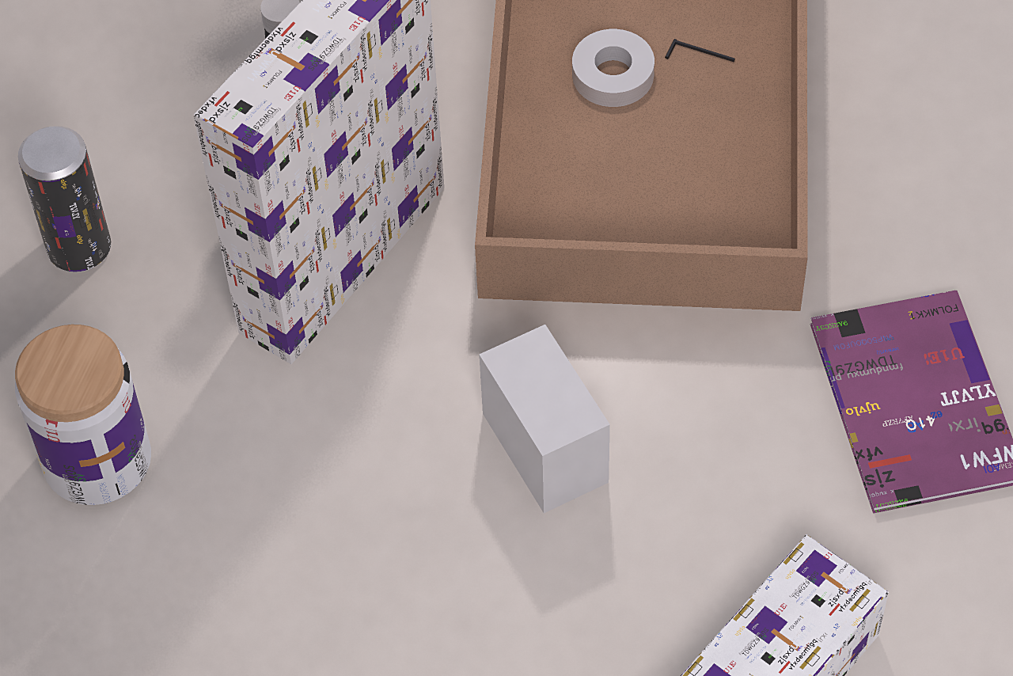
(1) Check: the block at x=544, y=418 nearer than 1.4 m to camera?
Solution: no
(2) the depth at the box at x=320, y=160? No need to be exact.
Solution: 1.8 m
(3) How far from the camera would you say the can at x=65, y=198 is? No need to be exact.
Solution: 1.9 m
(4) Estimate the distance from the camera to the spot at pixel x=710, y=661. No need to be exact.
Solution: 1.8 m
(5) Kindly provide the distance between the spot at pixel x=571, y=493 and the can at x=65, y=198. No need to be exact.
Solution: 0.5 m
(6) How far would I have to move to get from the spot at pixel x=710, y=661 to the box at x=320, y=160 in a straight line? No need to be exact.
Solution: 0.5 m
(7) What's the depth of the spot at pixel x=145, y=85 in this frame? No need to be exact.
Solution: 2.1 m
(8) The spot at pixel x=8, y=482 — depth? No need to be exact.
Solution: 1.9 m
